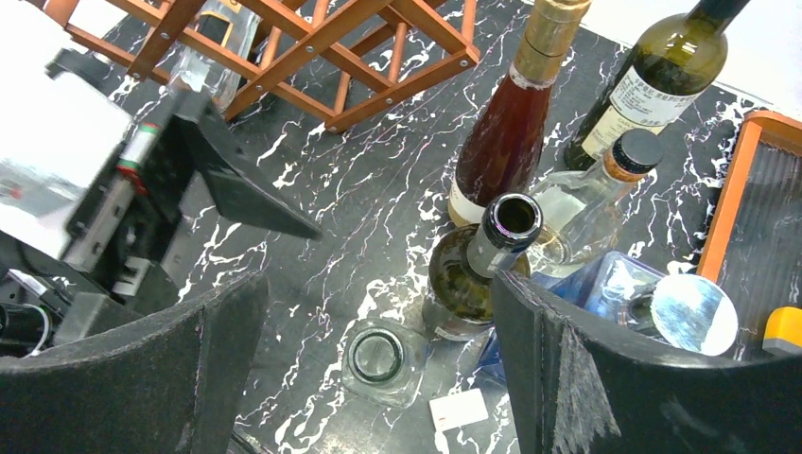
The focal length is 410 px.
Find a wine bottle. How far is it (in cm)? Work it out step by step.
Location: (672, 66)
Endpoints: (629, 54), (684, 109)
Size in the image = √((684 − 629)² + (109 − 54)²) = 78 px
Real size ≈ 7.1 cm
Distance from the camera = focal length × real size ÷ size in the image = 410 × 7.1 ÷ 78 = 37.3 cm
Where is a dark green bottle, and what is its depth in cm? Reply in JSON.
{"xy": [479, 250], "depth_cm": 23.7}
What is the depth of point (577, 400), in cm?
8.2
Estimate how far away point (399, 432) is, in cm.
43.1
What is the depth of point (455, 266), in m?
0.285
